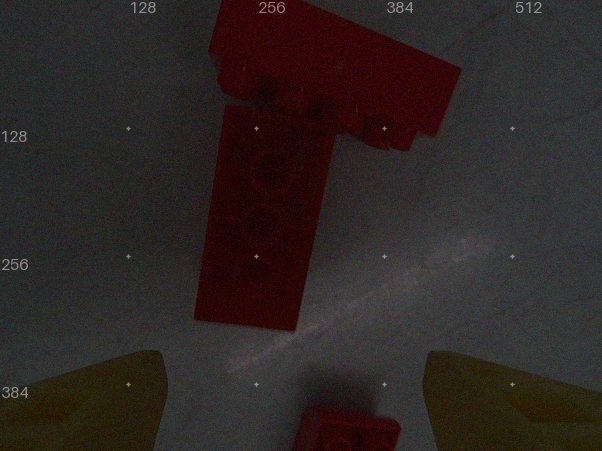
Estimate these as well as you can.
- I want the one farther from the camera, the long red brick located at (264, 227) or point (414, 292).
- point (414, 292)
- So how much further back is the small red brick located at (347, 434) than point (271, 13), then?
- 4.5 centimeters
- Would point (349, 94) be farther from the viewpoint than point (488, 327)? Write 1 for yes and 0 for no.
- 0
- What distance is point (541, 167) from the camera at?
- 14.4 centimeters
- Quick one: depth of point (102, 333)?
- 13.2 centimeters
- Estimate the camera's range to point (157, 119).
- 12.0 centimeters
